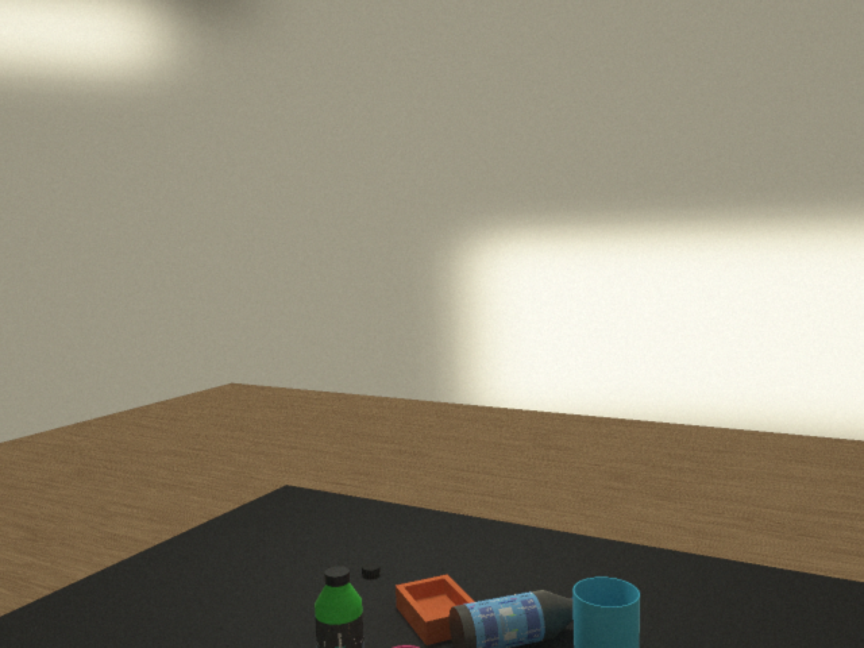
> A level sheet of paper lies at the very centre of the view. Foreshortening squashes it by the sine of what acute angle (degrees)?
7
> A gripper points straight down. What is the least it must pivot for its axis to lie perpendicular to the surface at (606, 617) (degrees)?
90
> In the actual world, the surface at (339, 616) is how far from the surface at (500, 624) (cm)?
21
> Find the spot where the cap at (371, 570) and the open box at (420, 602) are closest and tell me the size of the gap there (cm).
10
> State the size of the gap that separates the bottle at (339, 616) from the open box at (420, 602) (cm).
9
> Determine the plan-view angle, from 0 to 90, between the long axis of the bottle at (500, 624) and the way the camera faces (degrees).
72
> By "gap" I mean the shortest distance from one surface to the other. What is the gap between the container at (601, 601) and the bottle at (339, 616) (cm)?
26
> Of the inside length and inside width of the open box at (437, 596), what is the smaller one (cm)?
6
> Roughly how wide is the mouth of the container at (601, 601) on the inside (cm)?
8
